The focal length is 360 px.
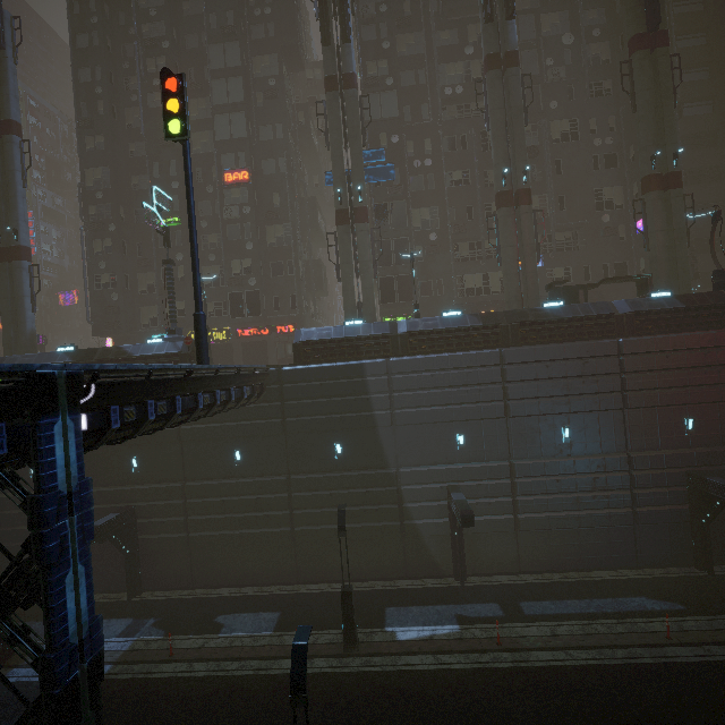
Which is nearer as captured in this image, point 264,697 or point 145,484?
point 264,697

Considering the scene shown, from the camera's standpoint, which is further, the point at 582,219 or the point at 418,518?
the point at 582,219

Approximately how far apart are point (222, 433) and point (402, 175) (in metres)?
23.9

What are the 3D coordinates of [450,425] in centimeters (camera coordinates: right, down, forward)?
(474, 339, 1956)

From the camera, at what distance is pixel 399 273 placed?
2917cm

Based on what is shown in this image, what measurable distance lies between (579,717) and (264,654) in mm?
11578

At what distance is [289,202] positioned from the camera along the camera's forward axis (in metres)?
31.2

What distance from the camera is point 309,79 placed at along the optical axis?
134 feet

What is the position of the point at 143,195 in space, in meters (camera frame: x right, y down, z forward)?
(-19.61, -14.95, 32.44)

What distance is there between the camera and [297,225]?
32.3 m

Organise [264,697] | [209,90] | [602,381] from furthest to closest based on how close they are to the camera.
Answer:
[209,90] → [602,381] → [264,697]

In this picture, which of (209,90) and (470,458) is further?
(209,90)

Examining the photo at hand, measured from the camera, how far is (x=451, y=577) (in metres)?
19.4

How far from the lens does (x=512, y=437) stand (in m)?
19.3

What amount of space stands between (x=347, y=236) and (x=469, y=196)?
13.0m

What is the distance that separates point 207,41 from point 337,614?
42.8 m

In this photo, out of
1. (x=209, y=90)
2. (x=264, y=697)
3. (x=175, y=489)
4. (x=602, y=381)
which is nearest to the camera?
(x=264, y=697)

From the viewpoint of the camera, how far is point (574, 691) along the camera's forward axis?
12.3 m

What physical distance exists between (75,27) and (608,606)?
5574 cm

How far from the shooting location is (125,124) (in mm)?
32594

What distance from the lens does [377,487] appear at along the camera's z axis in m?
19.8

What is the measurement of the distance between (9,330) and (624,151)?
159ft

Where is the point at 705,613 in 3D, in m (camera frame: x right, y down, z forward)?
(14.52, 10.63, 15.36)
